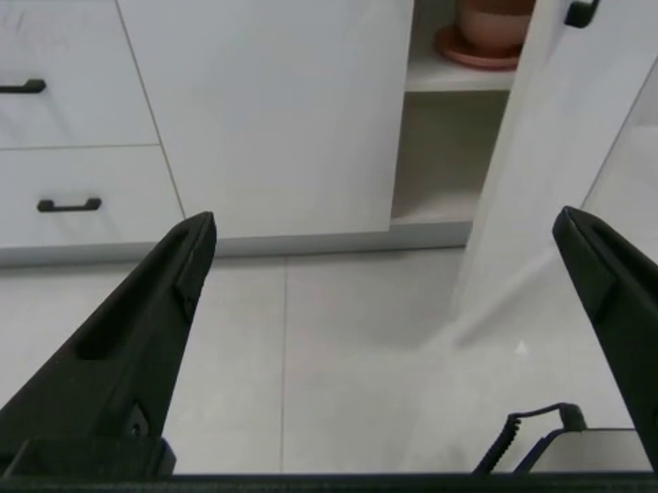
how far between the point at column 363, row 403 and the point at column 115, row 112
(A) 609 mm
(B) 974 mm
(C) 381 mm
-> (A)
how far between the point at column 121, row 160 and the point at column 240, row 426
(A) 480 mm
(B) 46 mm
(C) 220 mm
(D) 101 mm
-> (A)
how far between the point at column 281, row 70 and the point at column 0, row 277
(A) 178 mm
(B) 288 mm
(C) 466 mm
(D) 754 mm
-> (D)
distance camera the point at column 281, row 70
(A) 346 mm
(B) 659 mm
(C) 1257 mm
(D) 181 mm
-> (B)
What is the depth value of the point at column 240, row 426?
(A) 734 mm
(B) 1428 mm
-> (A)
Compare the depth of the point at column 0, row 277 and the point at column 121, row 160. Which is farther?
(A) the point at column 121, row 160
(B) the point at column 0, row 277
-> (B)
